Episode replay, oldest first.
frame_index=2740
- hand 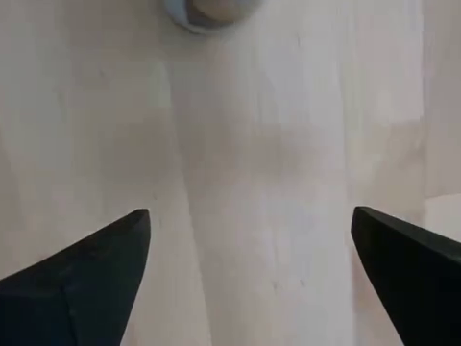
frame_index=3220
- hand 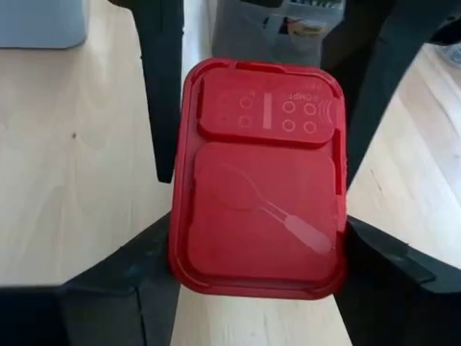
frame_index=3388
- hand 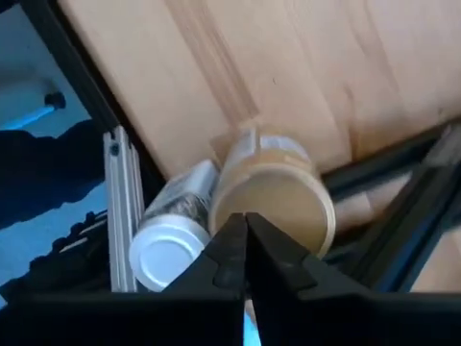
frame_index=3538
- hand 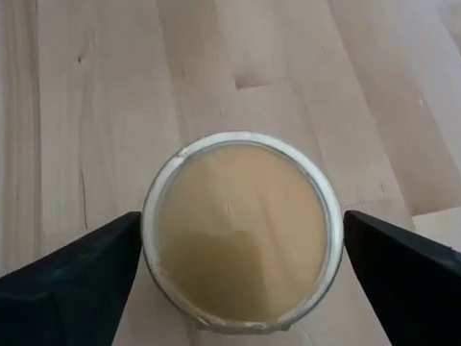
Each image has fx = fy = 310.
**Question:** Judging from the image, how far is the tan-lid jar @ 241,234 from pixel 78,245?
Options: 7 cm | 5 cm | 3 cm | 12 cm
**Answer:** 5 cm

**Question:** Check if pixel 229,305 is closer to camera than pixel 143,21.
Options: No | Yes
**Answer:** Yes

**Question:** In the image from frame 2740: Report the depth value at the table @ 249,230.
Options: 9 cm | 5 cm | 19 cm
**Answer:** 19 cm

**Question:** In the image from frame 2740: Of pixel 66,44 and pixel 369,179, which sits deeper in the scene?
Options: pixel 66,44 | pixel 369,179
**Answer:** pixel 369,179

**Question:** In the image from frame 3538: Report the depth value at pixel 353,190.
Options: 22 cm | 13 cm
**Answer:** 22 cm

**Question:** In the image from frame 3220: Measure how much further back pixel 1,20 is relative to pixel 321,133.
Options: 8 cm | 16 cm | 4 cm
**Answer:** 16 cm

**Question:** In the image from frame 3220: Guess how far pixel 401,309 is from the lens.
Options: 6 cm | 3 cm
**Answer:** 6 cm

